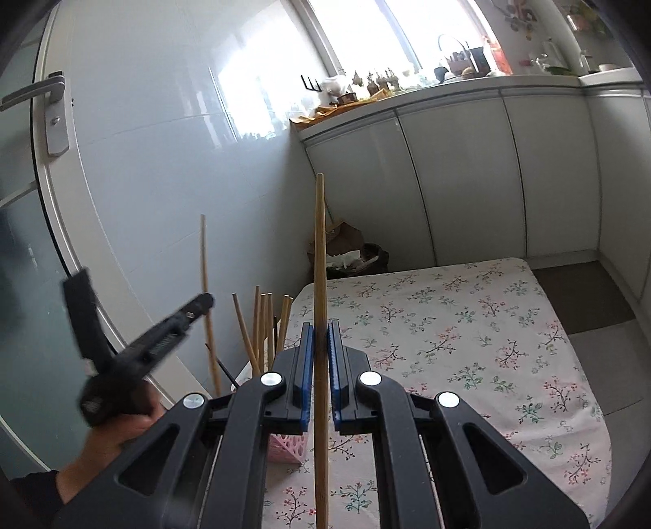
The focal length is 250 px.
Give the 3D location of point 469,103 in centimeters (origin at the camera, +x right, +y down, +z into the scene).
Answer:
(49.5, -55.7, 59.0)

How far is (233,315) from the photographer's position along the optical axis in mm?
609

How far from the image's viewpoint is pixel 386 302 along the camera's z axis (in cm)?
51.5

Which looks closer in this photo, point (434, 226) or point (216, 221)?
point (216, 221)

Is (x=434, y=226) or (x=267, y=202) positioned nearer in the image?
(x=267, y=202)

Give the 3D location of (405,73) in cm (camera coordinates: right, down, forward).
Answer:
(48.3, -112.4, 105.1)

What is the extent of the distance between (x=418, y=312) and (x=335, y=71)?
5.193ft

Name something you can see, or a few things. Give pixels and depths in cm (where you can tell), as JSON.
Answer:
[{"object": "pink holder", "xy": [285, 446], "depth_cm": 24.0}, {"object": "floral cloth", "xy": [468, 346], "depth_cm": 33.1}, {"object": "metal handle", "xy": [53, 106]}]

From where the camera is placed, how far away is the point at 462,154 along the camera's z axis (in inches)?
27.51

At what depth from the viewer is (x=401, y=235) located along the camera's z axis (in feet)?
3.142

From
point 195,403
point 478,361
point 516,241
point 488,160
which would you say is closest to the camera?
point 195,403

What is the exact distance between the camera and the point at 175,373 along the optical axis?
340 millimetres

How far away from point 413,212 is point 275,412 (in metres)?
0.936

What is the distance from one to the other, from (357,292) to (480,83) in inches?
31.63

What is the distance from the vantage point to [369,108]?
74.5cm

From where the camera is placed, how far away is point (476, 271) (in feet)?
1.543

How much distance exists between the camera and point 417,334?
1.320 ft

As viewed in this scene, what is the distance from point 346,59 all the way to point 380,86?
14.14 inches
